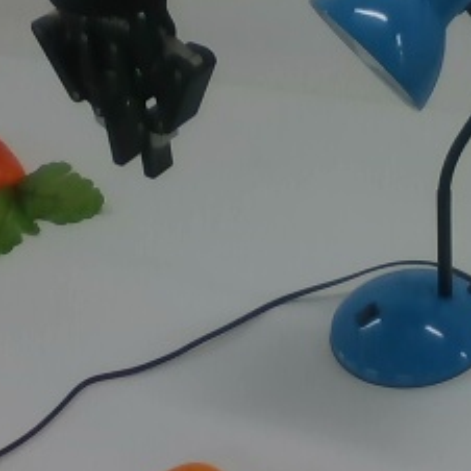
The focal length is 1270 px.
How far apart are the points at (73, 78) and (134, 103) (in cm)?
5.3
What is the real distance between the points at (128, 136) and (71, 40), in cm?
7.3
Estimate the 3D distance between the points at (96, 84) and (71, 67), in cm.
3.0
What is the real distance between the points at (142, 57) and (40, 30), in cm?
8.7
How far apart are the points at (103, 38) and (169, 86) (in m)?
0.06
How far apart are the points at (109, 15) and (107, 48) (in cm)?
3.6
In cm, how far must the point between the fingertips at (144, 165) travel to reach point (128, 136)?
2.2
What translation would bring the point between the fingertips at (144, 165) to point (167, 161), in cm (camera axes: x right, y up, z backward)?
1.8, 0.3, 1.9
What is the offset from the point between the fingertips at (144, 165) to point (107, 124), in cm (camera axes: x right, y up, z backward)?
-2.2, 2.7, 1.8
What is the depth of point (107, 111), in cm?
81.2
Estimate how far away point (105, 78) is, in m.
0.80
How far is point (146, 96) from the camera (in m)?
0.78
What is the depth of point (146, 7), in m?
0.74
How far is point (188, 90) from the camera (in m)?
0.76
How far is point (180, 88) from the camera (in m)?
0.75
